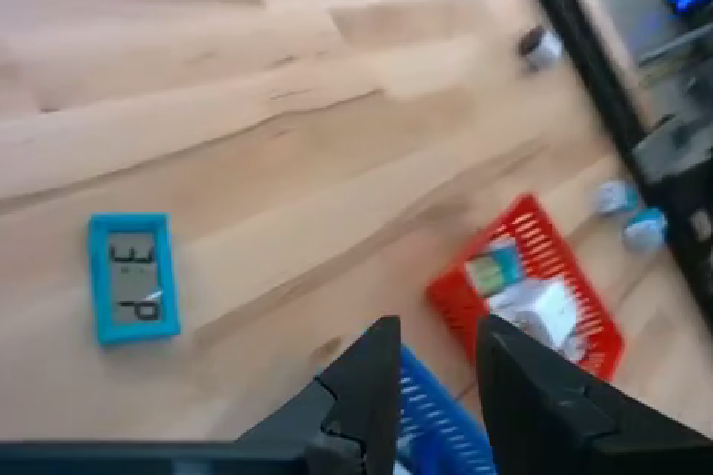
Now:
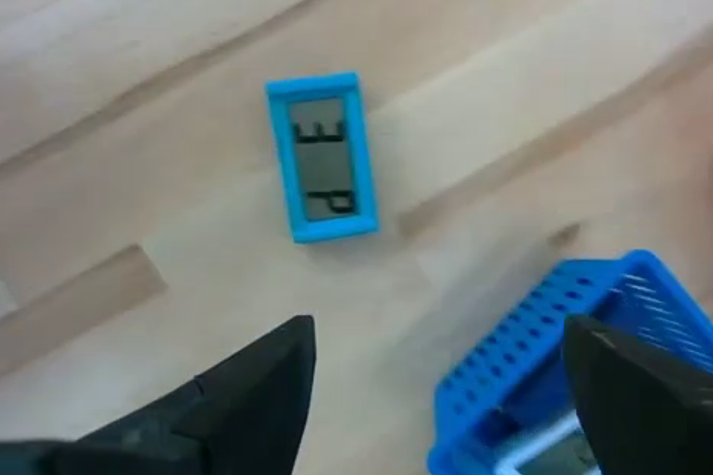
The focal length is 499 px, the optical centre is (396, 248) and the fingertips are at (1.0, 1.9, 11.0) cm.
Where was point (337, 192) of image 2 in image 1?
[144, 302]
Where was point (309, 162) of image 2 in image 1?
[122, 277]
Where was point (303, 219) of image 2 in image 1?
[112, 323]
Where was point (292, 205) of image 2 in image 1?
[103, 312]
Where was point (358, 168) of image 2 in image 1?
[164, 283]
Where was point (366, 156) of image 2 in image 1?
[171, 275]
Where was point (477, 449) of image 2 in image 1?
out of view
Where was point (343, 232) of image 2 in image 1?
[149, 334]
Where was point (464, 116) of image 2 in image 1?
[248, 256]
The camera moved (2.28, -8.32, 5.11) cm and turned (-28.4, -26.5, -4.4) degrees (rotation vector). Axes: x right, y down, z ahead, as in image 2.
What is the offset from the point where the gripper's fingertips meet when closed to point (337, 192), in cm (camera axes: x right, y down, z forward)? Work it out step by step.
Match in image 1: (144, 302)
Lens distortion: small
With the camera's turn undone = (144, 302) rotated by (28.4, 26.5, 4.4) degrees = (395, 38)
Shift in y = 38 − 192 = -154 px
Pixels from centre = 38 − 248 = -210 px
Depth = (focal length × move down − pixels from centre × move ahead) / shift = (499 × (-8.32) − (-210) × 5.11) / (-154) = (-4151.68 − (-1073.1)) / (-154) = -3078.58 / (-154) = 20.0 cm
Right of the camera = (x − centre x) × depth / focal length = (337 − 396) × 20.0 / 499 = -2.4 cm
Down from the camera = (y − centre y) × depth / focal length = (192 − 248) × 20.0 / 499 = -2.2 cm
From the fingertips = (right, down, depth) − fingertips = (-2.4, -2.2, 20.0) − (1.0, 1.9, 11.0) = (-3.4, -4.1, 9.0) cm
Is that point where the fingertips would close? no
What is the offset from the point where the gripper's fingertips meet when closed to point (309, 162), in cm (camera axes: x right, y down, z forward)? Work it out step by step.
Match in image 1: (122, 277)
Lens distortion: small
With the camera's turn undone = (122, 277) rotated by (28.4, 26.5, 4.4) degrees = (375, 11)
Shift in y = 11 − 162 = -151 px
Pixels from centre = 11 − 248 = -237 px
Depth = (focal length × move down − pixels from centre × move ahead) / shift = (499 × (-8.32) − (-237) × 5.11) / (-151) = (-4151.68 − (-1211.07)) / (-151) = -2940.61 / (-151) = 19.5 cm
Right of the camera = (x − centre x) × depth / focal length = (309 − 396) × 19.5 / 499 = -3.4 cm
Down from the camera = (y − centre y) × depth / focal length = (162 − 248) × 19.5 / 499 = -3.4 cm
From the fingertips = (right, down, depth) − fingertips = (-3.4, -3.4, 19.5) − (1.0, 1.9, 11.0) = (-4.4, -5.3, 8.5) cm
Is that point where the fingertips would close? no
